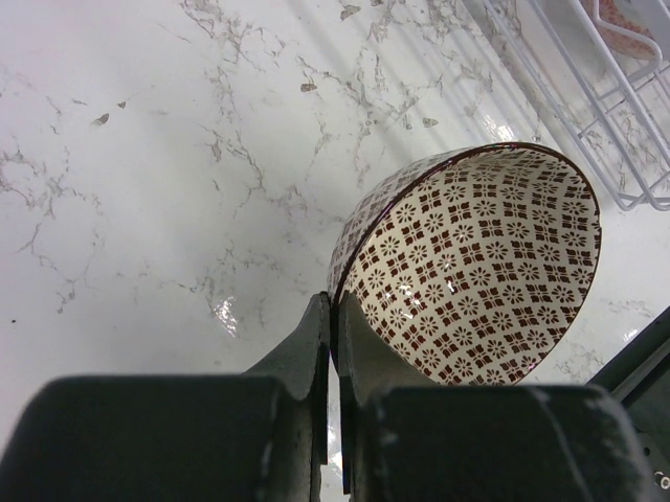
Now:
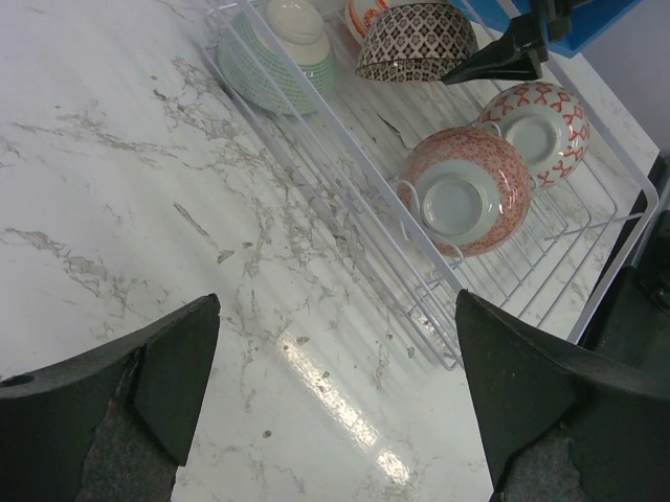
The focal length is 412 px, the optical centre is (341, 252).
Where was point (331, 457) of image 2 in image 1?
hidden
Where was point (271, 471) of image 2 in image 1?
hidden
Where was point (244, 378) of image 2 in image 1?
[359, 150]
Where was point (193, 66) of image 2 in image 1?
out of view
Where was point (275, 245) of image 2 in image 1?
[410, 7]
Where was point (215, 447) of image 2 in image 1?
[322, 213]
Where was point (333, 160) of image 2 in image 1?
out of view
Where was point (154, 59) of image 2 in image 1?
out of view
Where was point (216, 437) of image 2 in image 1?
[324, 204]
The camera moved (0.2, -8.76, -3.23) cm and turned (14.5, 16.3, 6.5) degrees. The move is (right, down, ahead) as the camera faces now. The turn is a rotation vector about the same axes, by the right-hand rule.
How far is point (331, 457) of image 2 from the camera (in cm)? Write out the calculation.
Match in image 1: hidden, so can't triangulate
Depth ≈ 31.0 cm
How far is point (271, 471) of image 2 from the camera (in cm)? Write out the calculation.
Match in image 1: hidden, so can't triangulate
Depth ≈ 28.9 cm
